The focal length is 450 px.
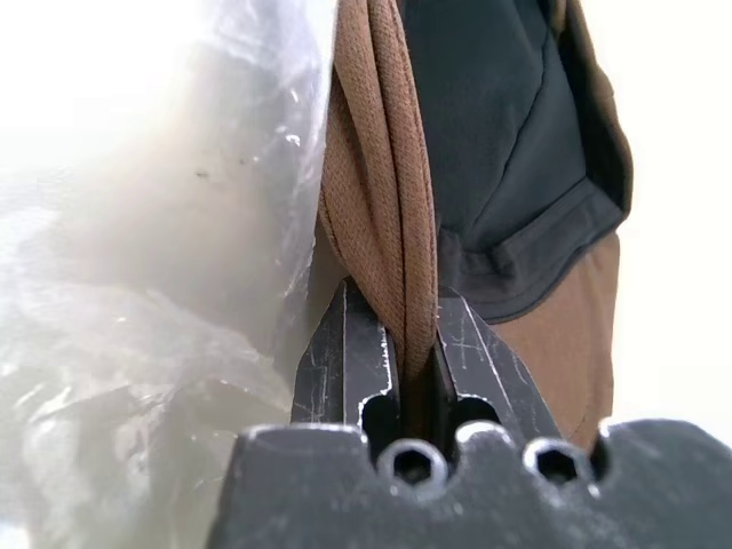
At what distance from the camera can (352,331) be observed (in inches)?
2.72

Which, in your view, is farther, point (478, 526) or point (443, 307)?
point (443, 307)

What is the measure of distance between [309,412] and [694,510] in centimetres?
4.2

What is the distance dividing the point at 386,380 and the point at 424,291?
1.5cm

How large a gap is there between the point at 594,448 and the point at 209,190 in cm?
7.7

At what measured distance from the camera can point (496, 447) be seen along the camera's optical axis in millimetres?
50

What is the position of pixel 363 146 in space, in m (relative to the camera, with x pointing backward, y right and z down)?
(-0.069, 0.000, -0.019)

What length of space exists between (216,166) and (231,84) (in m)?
0.016

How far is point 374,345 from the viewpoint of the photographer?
67mm

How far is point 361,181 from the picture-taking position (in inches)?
2.80

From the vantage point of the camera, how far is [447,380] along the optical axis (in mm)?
66

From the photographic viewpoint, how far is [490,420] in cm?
6.1

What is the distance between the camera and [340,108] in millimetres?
71

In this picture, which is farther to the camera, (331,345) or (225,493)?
(331,345)

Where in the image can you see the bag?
(160, 241)

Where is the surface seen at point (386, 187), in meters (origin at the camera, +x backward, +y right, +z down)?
(-0.069, 0.004, -0.013)

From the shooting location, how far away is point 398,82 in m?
0.069
